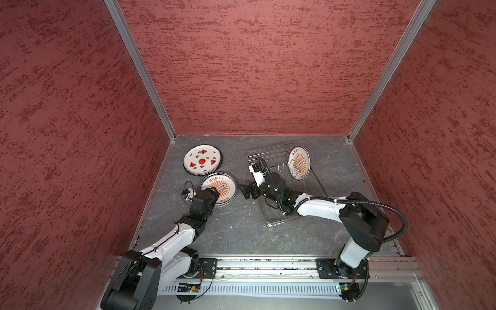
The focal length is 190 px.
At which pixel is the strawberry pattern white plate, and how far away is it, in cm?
(200, 159), 107.9 cm
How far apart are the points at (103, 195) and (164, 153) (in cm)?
52.7
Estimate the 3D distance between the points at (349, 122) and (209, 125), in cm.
91.0
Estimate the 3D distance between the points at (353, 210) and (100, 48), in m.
1.014
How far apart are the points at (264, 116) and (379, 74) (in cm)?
64.3
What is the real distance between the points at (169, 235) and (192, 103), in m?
0.776
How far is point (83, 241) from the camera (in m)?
0.612
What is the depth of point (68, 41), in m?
0.565
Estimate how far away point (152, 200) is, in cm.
97.8
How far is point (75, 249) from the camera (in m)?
0.588
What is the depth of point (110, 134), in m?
0.729
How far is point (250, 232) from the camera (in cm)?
85.2
